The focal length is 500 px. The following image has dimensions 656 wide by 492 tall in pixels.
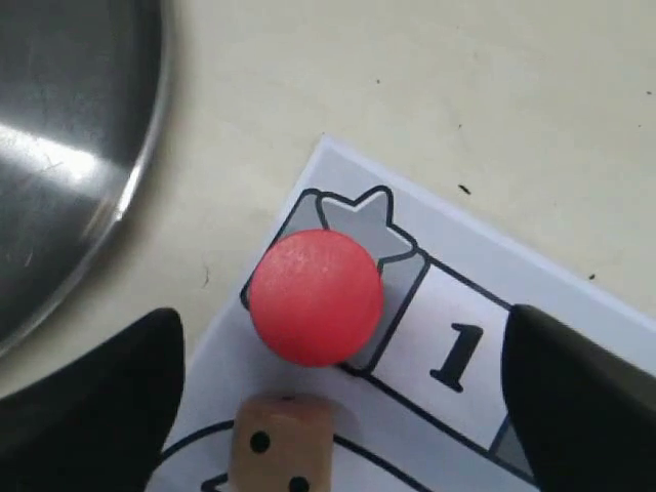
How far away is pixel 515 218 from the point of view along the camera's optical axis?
0.18 m

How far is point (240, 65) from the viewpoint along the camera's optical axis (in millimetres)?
197

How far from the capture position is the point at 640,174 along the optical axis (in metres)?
0.18

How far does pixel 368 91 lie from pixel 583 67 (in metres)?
0.08

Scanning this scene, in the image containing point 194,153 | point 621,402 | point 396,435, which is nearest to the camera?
point 621,402

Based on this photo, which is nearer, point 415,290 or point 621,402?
point 621,402

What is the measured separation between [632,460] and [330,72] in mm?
159

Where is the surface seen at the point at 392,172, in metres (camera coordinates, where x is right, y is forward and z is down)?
(0.024, 0.186, -0.020)

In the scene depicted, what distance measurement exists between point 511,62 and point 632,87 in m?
0.04

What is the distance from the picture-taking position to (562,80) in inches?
7.51

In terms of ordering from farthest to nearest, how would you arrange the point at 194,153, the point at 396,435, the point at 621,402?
the point at 194,153
the point at 396,435
the point at 621,402

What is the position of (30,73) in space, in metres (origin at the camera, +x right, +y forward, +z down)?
(-0.114, 0.196, -0.059)

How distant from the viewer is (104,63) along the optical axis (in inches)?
7.61

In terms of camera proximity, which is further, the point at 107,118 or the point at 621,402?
the point at 107,118

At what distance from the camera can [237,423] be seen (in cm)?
14.9

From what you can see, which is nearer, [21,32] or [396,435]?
[396,435]

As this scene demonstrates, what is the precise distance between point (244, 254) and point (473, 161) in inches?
3.57

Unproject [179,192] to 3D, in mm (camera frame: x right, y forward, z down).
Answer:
(-55, 188, -13)

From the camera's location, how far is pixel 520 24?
0.641 feet

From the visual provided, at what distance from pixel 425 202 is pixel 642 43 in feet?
0.34

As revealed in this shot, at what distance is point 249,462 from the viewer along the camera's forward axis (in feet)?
0.47

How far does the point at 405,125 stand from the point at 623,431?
0.14 m

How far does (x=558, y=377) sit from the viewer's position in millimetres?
94
